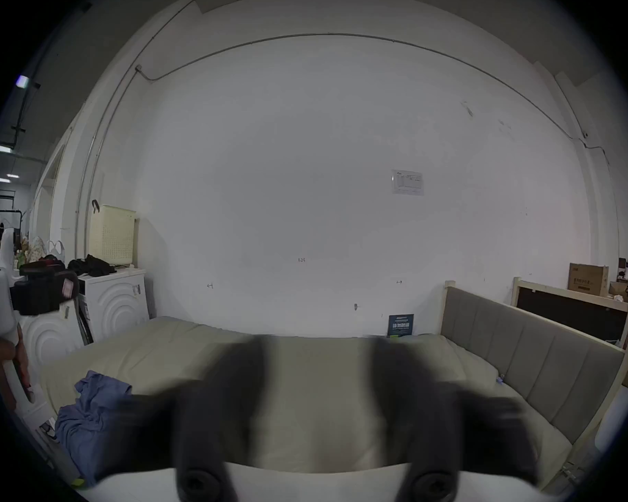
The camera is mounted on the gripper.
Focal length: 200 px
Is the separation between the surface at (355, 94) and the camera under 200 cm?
Yes.
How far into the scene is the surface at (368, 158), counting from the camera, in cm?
114.6 cm, roughly.
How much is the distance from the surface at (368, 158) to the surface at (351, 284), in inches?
Approximately 32.2 in.
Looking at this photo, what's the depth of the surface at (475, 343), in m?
0.649 m.
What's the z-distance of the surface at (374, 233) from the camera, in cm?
Close to 114.8 cm.
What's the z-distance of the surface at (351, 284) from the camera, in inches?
Estimated at 45.6 in.
